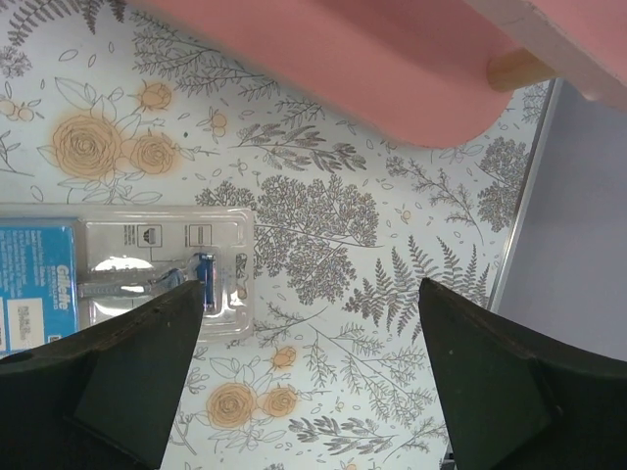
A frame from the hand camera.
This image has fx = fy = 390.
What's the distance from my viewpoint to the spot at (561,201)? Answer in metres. Approximately 0.389 m.
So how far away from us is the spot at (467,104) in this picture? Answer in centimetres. That's 31.3 cm.
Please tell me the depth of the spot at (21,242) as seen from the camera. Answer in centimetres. 22.8 cm or so.
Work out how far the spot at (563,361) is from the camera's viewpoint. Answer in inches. 2.8 in or so.
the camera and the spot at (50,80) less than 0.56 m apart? yes
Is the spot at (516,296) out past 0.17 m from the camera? yes
